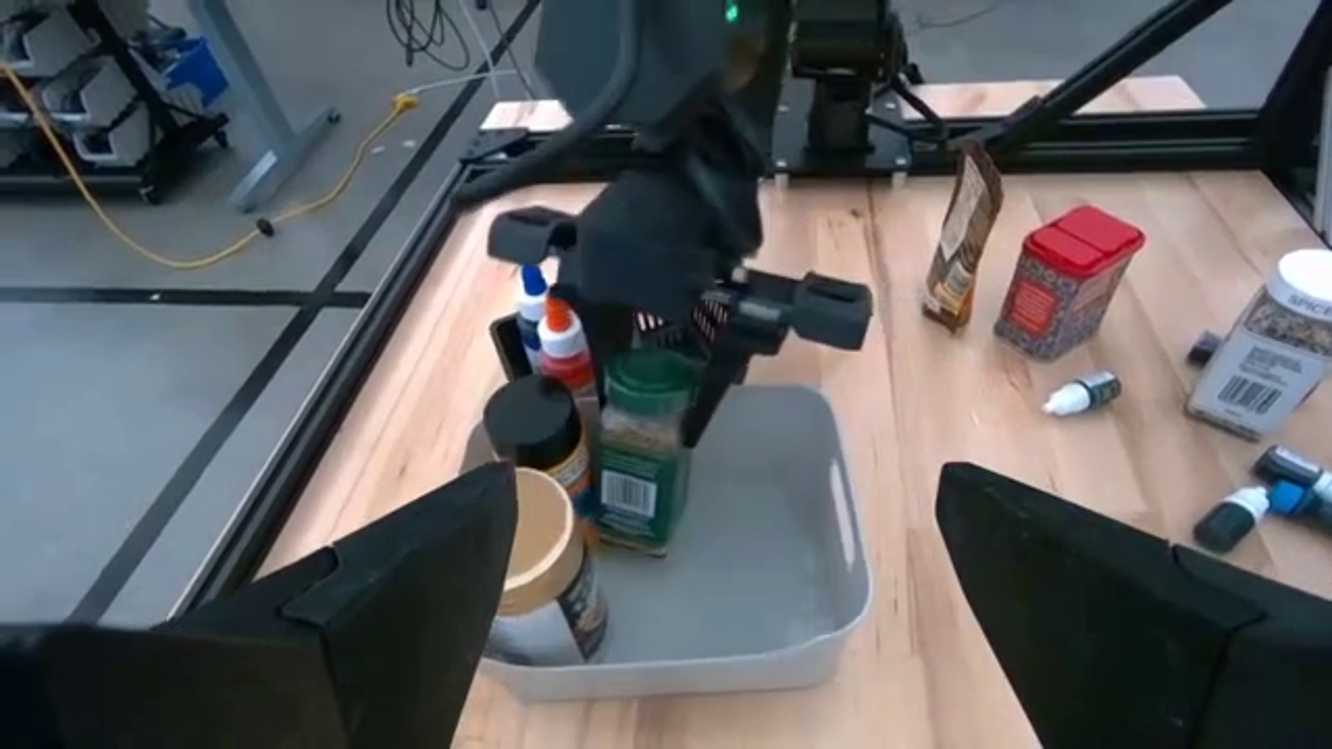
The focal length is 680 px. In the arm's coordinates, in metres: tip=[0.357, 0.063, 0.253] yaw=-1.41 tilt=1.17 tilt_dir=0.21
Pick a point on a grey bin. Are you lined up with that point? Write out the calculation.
Grey bin: pixel (810, 604)
Going straight down, the gripper lands: below the image
Offset right in the image ≈ 0.036 m
Offset up in the image ≈ 0.113 m
Image right, in the arm's axes = (cos(yaw), sin(yaw)) = (cos(-1.41), sin(-1.41)) = (0.160, -0.987)
Image up, in the arm's axes = (-sin(yaw), cos(yaw)) = (0.987, 0.160)
Move = offset right × image right + offset up × image up = 0.036 × (0.160, -0.987) + 0.113 × (0.987, 0.160) = (0.117, -0.017) m
Goal = tip + move = (0.357, 0.063) + (0.117, -0.017) = (0.474, 0.046) m
Distance to move = √(0.117² + (-0.017)²) = 0.118 m
Lined up (within 0.02 m)? 0.118 ≥ 0.02, so no
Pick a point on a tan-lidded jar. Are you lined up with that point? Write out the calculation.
Tan-lidded jar: pixel (546, 552)
Going straight down, the gripper lands: below the image
Offset right in the image ≈ -0.078 m
Offset up in the image ≈ 0.084 m
Image right, in the arm's axes = (cos(yaw), sin(yaw)) = (cos(-1.41), sin(-1.41)) = (0.160, -0.987)
Image up, in the arm's axes = (-sin(yaw), cos(yaw)) = (0.987, 0.160)
Move = offset right × image right + offset up × image up = -0.078 × (0.160, -0.987) + 0.084 × (0.987, 0.160) = (0.070, 0.090) m
Goal = tip + move = (0.357, 0.063) + (0.070, 0.090) = (0.427, 0.153) m
Distance to move = √(0.070² + 0.090²) = 0.114 m
Lined up (within 0.02 m)? 0.114 ≥ 0.02, so no
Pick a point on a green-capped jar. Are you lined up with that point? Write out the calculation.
Green-capped jar: pixel (650, 450)
Going straight down, the gripper lands: below the image
Offset right in the image ≈ -0.040 m
Offset up in the image ≈ 0.152 m
Image right, in the arm's axes = (cos(yaw), sin(yaw)) = (cos(-1.41), sin(-1.41)) = (0.160, -0.987)
Image up, in the arm's axes = (-sin(yaw), cos(yaw)) = (0.987, 0.160)
Move = offset right × image right + offset up × image up = -0.040 × (0.160, -0.987) + 0.152 × (0.987, 0.160) = (0.144, 0.064) m
Goal = tip + move = (0.357, 0.063) + (0.144, 0.064) = (0.501, 0.127) m
Distance to move = √(0.144² + 0.064²) = 0.158 m
Lined up (within 0.02 m)? 0.158 ≥ 0.02, so no
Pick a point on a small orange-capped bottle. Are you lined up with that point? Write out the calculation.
Small orange-capped bottle: pixel (556, 342)
Going straight down, the gripper lands: below the image
Offset right in the image ≈ -0.094 m
Offset up in the image ≈ 0.227 m
Image right, in the arm's axes = (cos(yaw), sin(yaw)) = (cos(-1.41), sin(-1.41)) = (0.160, -0.987)
Image up, in the arm's axes = (-sin(yaw), cos(yaw)) = (0.987, 0.160)
Move = offset right × image right + offset up × image up = -0.094 × (0.160, -0.987) + 0.227 × (0.987, 0.160) = (0.209, 0.129) m
Goal = tip + move = (0.357, 0.063) + (0.209, 0.129) = (0.566, 0.192) m
Distance to move = √(0.209² + 0.129²) = 0.246 m
Lined up (within 0.02 m)? 0.246 ≥ 0.02, so no
